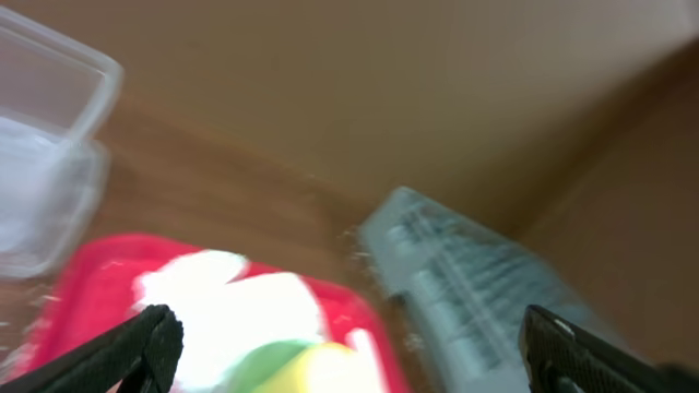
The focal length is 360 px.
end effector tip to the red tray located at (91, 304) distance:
0.25 m.
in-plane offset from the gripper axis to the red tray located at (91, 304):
Left: 0.19 m; down: 0.11 m.
